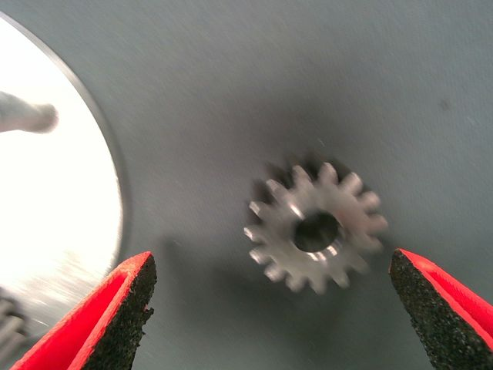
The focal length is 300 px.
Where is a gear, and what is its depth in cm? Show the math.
Pixel: (324, 196)
Endpoints: (267, 275), (361, 181)
Span in pixels = sqrt((361 - 267)^2 + (275 - 181)^2) = 133 px
Real span ≈ 4.7 cm
Distance = focal length * real span / span in pixels = 300 * 4.7 / 133 = 10.6 cm
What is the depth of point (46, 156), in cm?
10.2
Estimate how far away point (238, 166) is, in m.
0.108
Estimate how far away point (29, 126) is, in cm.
9.1
